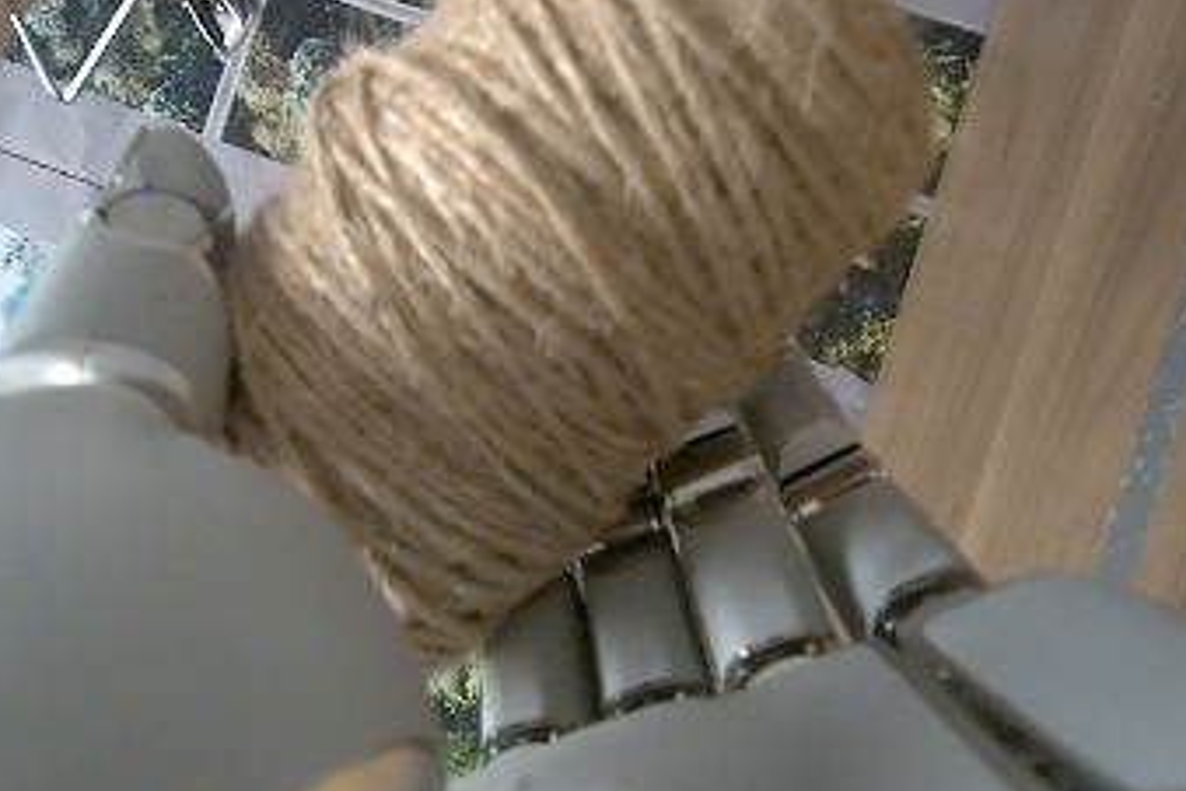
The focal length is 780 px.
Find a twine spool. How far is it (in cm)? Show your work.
Position in the image: (606, 173)
Endpoints: (383, 54), (750, 384)
Size in pixels = √((750 − 383)² + (384 − 54)²) = 494 px
Actual size ≈ 5.7 cm
Depth = focal length × actual size / size in pixels = 780 × 5.7 / 494 = 9.0 cm
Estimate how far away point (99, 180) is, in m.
0.53
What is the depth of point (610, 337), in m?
0.09
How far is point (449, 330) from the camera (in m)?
0.09
